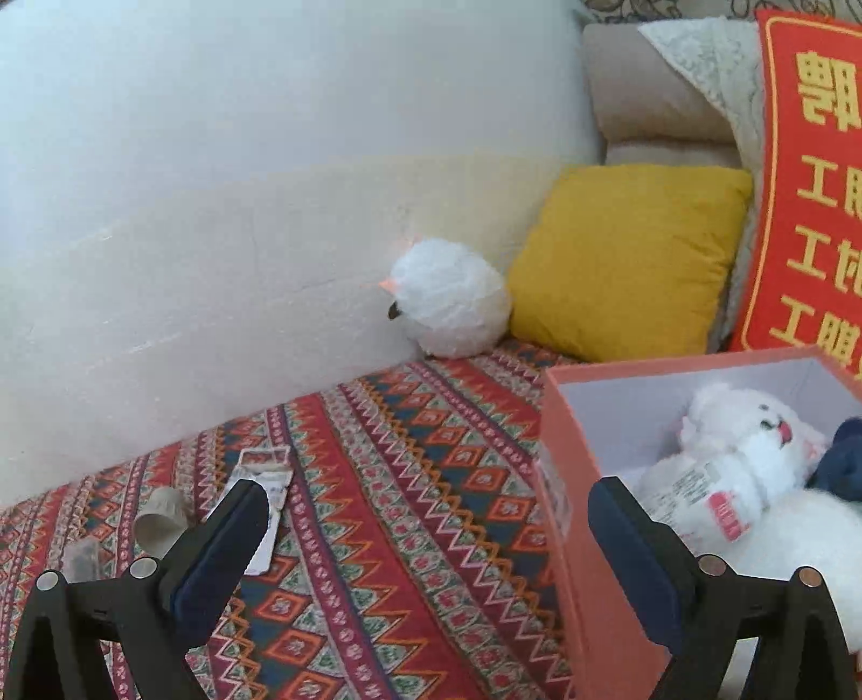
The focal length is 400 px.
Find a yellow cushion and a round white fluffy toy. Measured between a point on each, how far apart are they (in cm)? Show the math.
Yellow cushion: pixel (625, 258), depth ≈ 48.1 cm
Round white fluffy toy: pixel (449, 299), depth ≈ 54.0 cm
Difference across the image ≈ 24.2 cm
Depth difference = 54.0 - 48.1 = 5.9 cm
Straight-line distance = √(difference across the image² + depth difference²) = √(24.2² + 5.9²) = 24.9 cm
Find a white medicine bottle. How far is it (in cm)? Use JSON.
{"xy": [700, 495], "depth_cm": 21.2}
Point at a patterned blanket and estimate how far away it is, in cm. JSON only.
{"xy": [409, 517], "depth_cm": 33.1}
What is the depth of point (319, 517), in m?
0.34
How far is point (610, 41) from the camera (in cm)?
48.8
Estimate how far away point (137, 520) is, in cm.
27.8
